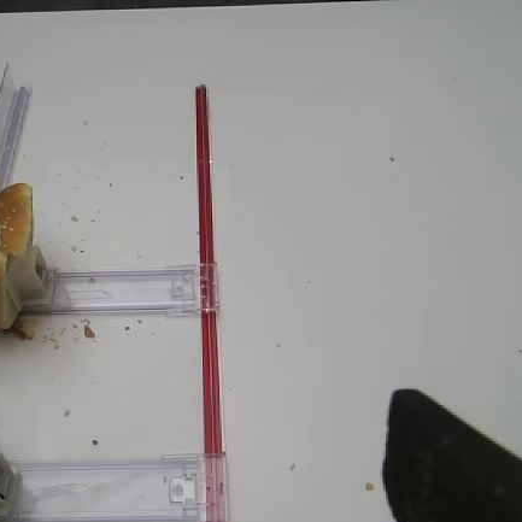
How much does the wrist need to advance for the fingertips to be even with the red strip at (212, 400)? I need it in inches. Looks like 8.1 in.
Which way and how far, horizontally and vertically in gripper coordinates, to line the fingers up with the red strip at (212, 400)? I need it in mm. Shift 15 mm right and 132 mm down.
